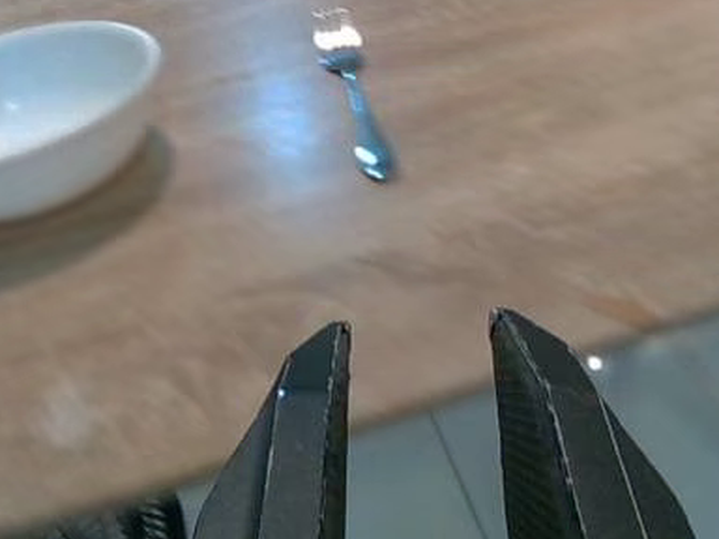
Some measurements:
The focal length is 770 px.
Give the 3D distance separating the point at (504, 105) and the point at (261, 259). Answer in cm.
14.8 centimeters
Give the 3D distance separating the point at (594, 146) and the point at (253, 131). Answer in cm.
16.2 centimeters
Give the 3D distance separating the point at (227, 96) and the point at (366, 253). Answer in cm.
16.9 centimeters
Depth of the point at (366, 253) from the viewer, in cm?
28.9 centimeters
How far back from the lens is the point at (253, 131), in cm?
37.7 centimeters
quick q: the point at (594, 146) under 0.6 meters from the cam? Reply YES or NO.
YES
